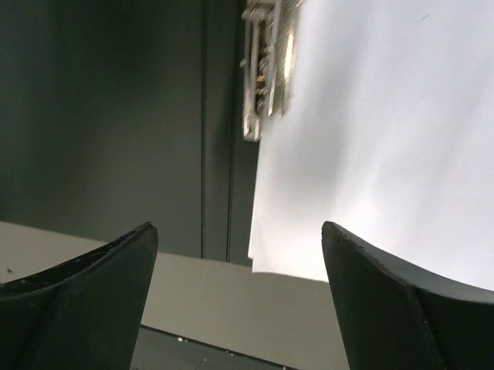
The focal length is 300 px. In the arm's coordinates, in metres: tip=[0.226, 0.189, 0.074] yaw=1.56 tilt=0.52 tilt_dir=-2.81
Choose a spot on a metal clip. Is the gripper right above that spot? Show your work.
Metal clip: pixel (266, 62)
Going straight down, the gripper lands at: (257, 185)
Gap right in the image ≈ 0.004 m
Gap up in the image ≈ 0.077 m
Image right, in the arm's axes = (cos(yaw), sin(yaw)) = (cos(1.56), sin(1.56)) = (0.011, 1.000)
Image up, in the arm's axes = (-sin(yaw), cos(yaw)) = (-1.000, 0.011)
Move = gap right * image right + gap up * image up = 0.004 * (0.011, 1.000) + 0.077 * (-1.000, 0.011) = (-0.077, 0.005) m
Goal = tip + move = (0.226, 0.189) + (-0.077, 0.005) = (0.149, 0.194) m
Distance to move = sqrt((-0.077)^2 + 0.005^2) = 0.077 m
Lined up (within 0.02 m)? 0.077 >= 0.02, so no
